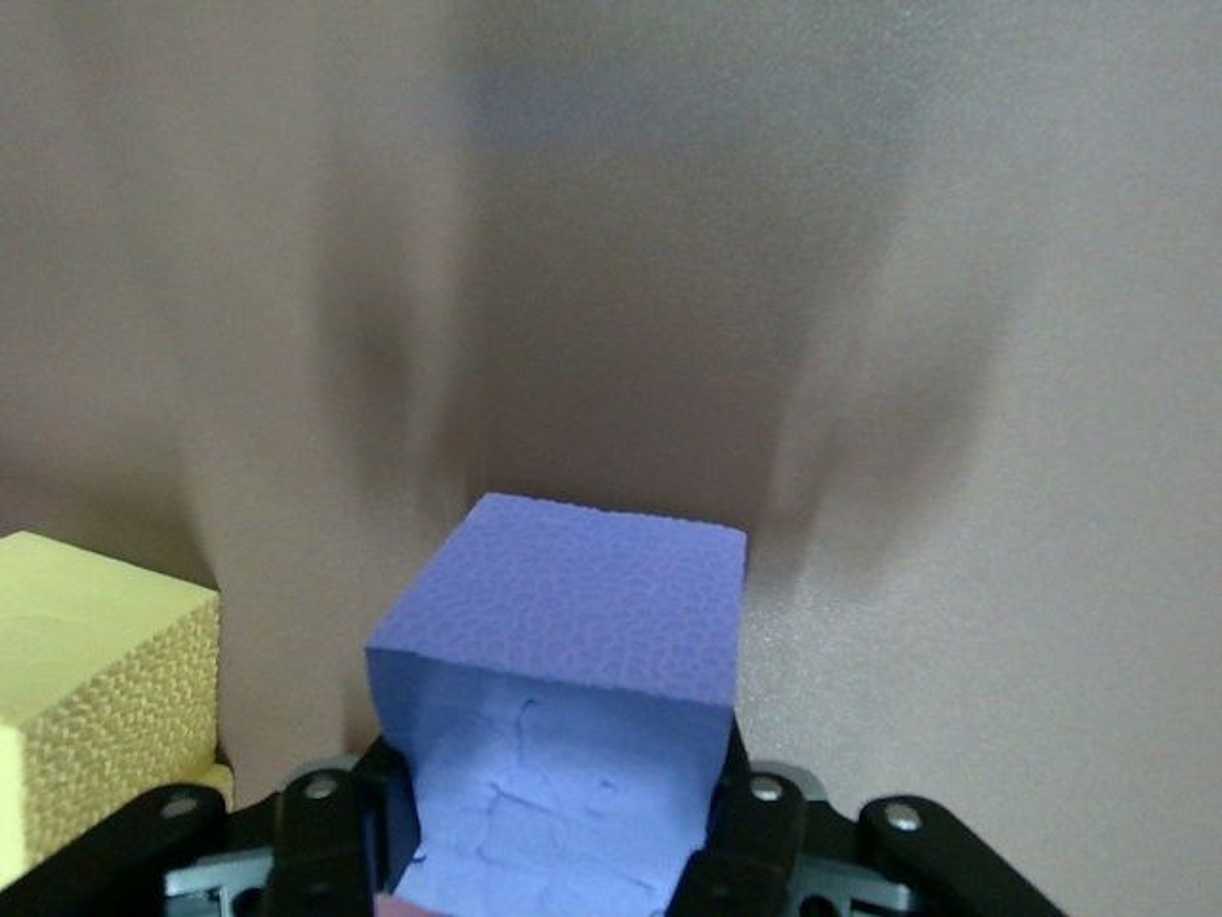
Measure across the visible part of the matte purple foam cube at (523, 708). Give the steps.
Real size ~ 5.9 cm
Opposite edges: (373, 698), (729, 722)
Size in pixels = sqrt((729 - 373)**2 + (722 - 698)**2) = 357 px
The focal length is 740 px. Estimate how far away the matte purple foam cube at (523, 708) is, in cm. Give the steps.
Depth = focal length * real size / size in pixels = 740 * 5.9 / 357 = 12.2 cm
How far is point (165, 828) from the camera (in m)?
0.102
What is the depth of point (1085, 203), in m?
0.134
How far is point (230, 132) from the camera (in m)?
0.161
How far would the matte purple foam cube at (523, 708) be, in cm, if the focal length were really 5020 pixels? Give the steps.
Depth = focal length * real size / size in pixels = 5020 * 5.9 / 357 = 83.0 cm
